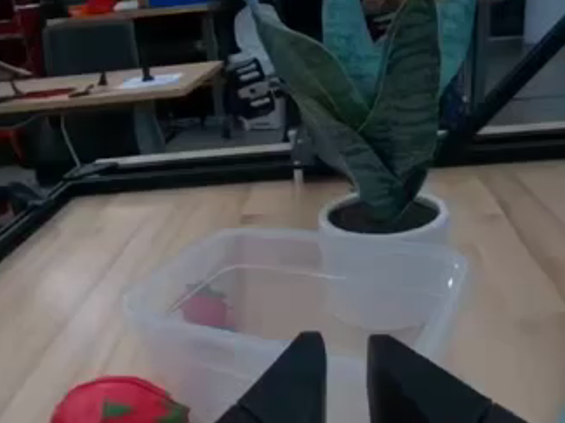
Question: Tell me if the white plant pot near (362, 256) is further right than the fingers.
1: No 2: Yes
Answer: 2

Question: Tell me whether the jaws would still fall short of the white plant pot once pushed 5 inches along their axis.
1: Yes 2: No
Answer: 1

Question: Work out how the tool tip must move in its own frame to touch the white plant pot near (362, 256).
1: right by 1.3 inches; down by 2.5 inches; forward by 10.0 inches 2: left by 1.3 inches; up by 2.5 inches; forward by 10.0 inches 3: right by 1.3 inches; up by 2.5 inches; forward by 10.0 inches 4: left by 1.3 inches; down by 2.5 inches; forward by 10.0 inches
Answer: 1

